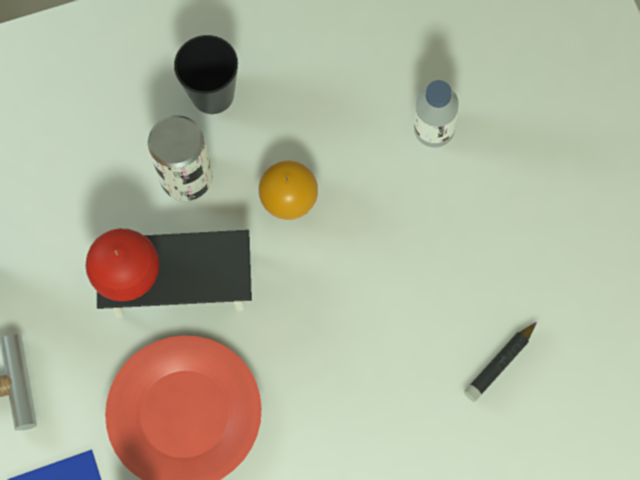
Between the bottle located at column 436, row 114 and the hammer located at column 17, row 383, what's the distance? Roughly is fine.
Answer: approx. 0.6 m
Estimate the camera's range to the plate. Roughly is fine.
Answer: approx. 1.8 m
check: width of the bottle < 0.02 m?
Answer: no
